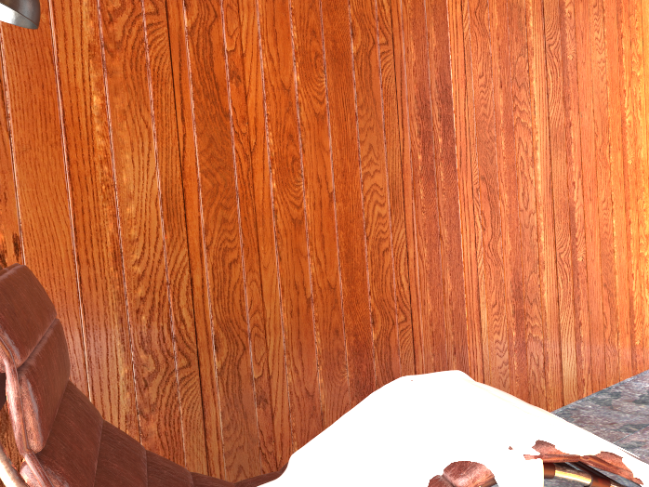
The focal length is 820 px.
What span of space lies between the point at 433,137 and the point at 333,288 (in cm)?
69

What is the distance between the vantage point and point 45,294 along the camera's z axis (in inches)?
62.2

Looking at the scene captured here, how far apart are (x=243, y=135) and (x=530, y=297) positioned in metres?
1.47

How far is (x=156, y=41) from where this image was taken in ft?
6.98

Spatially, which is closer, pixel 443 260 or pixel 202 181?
pixel 202 181

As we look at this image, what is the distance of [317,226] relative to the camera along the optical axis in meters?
2.48

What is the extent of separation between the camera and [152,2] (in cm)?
212

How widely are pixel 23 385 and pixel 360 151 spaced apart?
1.65 metres

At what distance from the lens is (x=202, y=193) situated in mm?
2215

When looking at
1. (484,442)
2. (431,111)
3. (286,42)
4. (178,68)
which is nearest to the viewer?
(484,442)

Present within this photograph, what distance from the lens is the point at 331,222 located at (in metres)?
2.52

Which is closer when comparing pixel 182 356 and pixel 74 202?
pixel 74 202

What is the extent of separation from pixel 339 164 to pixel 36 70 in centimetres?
94

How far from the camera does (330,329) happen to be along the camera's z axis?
98.9 inches

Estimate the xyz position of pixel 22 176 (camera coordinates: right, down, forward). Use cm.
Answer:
(-67, -15, 191)

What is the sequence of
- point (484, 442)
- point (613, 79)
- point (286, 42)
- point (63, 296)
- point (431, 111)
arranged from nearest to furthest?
point (484, 442) < point (63, 296) < point (286, 42) < point (431, 111) < point (613, 79)

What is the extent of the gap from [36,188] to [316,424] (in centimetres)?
107

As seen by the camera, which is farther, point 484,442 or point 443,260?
point 443,260

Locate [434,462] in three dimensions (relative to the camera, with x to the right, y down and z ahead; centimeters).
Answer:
(18, 36, 134)

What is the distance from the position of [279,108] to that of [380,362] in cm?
88

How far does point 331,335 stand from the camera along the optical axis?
2.52m

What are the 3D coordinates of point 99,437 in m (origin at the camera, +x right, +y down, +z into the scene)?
(-0.40, 0.35, 1.51)

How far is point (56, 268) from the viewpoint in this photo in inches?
77.0
